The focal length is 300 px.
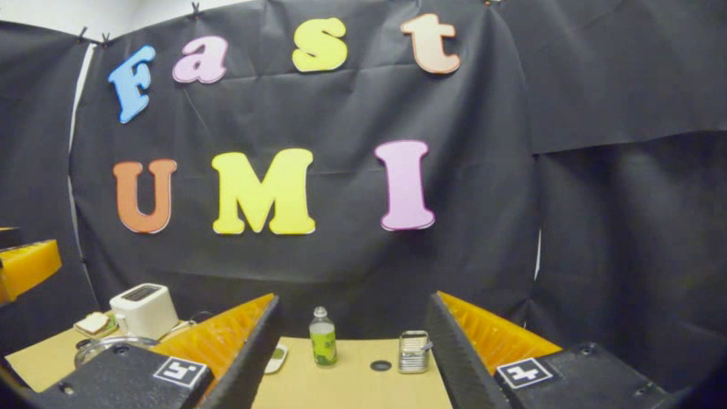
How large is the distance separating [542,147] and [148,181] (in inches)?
53.13

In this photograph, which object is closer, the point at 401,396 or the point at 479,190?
the point at 401,396

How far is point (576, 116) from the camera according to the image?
623mm

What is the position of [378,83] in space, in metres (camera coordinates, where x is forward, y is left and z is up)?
(0.896, -0.052, 0.452)

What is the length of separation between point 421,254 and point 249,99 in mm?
834

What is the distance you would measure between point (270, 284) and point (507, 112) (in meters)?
1.031

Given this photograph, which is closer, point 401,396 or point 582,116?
point 401,396

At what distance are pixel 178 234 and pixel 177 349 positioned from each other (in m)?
0.975

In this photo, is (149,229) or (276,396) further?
(149,229)

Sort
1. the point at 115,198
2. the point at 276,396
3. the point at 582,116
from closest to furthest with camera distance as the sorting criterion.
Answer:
the point at 276,396
the point at 582,116
the point at 115,198

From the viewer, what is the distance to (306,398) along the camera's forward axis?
1.708ft

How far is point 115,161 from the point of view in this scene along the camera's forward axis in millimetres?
826

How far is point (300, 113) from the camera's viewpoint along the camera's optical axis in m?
0.918

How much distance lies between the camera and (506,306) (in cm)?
89.1

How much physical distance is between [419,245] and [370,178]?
0.934ft

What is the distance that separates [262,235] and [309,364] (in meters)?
0.484

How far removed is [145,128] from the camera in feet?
2.726

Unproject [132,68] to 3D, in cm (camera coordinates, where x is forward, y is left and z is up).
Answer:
(80.3, 96.0, 62.5)

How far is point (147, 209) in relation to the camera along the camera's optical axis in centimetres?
85.4

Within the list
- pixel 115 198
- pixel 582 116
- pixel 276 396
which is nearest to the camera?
pixel 276 396

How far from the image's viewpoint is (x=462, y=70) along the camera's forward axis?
876mm

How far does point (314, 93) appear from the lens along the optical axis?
0.911m

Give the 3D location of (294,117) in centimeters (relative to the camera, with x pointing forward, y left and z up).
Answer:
(91.9, 22.8, 32.7)
